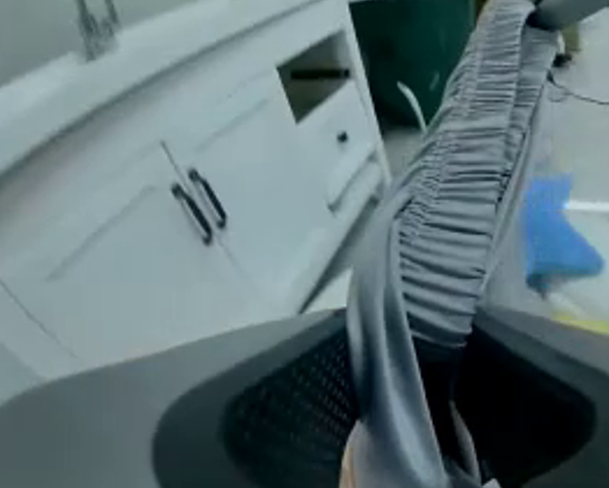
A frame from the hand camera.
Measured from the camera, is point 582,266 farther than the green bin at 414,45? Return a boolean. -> False
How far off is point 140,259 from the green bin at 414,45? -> 124.1 cm.
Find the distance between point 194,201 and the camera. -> 60.2 cm.
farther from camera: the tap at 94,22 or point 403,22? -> Point 403,22.
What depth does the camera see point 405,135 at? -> 151.7 cm.
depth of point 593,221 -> 56.8 cm.
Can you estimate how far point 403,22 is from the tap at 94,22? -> 101.5 cm.
